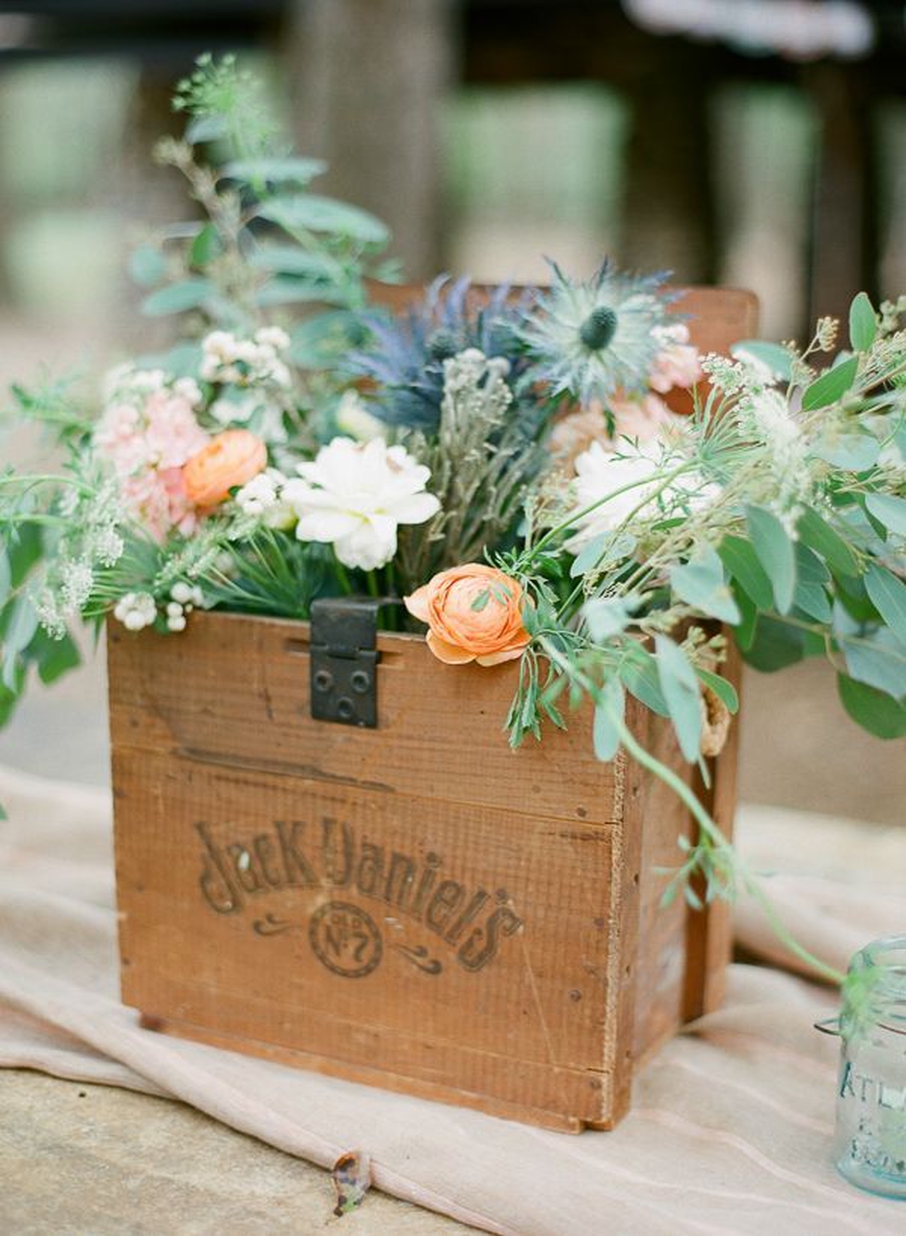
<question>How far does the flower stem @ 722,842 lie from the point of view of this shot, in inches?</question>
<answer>41.6 inches</answer>
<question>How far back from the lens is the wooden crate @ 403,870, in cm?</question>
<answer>129.2 centimeters</answer>
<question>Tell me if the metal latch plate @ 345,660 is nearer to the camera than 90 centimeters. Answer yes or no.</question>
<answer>no</answer>
